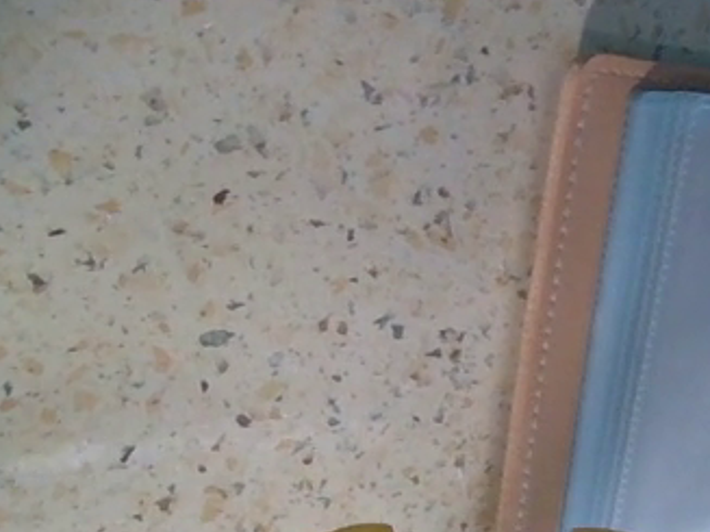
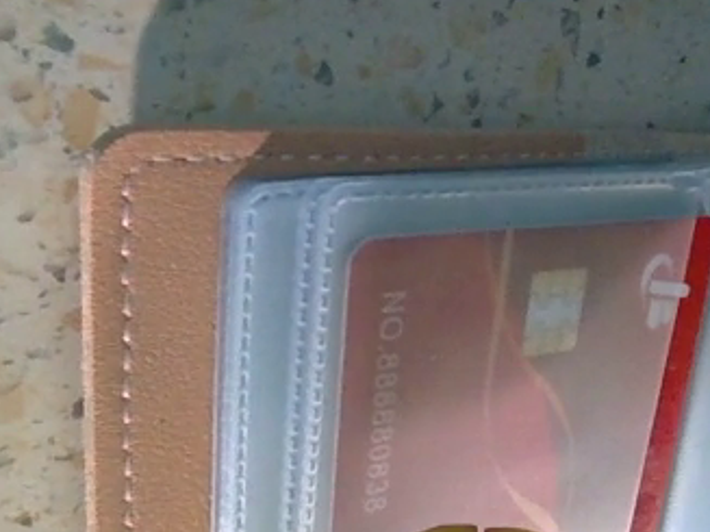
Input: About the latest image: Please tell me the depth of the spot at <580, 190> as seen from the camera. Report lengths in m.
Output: 0.101 m.
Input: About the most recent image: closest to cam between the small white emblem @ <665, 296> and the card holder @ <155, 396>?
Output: The card holder.
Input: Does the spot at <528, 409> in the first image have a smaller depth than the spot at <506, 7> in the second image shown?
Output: No.
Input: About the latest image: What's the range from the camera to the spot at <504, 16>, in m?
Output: 0.098 m.
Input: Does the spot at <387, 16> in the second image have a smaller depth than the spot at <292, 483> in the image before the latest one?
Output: Yes.
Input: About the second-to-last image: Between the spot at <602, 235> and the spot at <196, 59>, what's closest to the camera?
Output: The spot at <196, 59>.
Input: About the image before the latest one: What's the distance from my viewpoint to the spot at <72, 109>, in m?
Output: 0.105 m.
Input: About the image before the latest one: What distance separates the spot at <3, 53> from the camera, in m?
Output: 0.101 m.
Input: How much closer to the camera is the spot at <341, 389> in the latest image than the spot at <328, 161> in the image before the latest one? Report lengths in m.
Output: 0.027 m.
